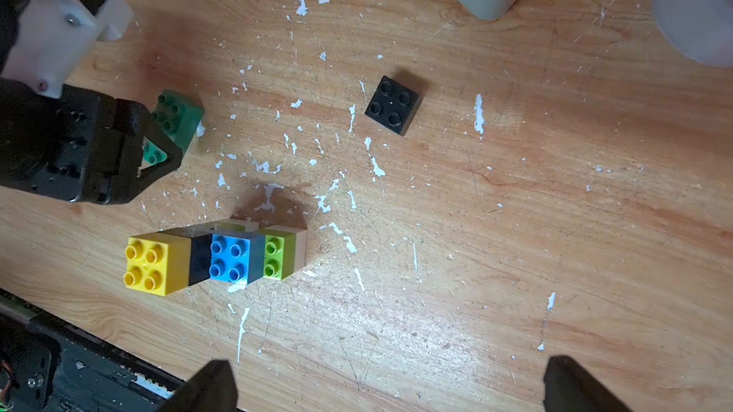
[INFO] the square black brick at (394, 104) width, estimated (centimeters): 3
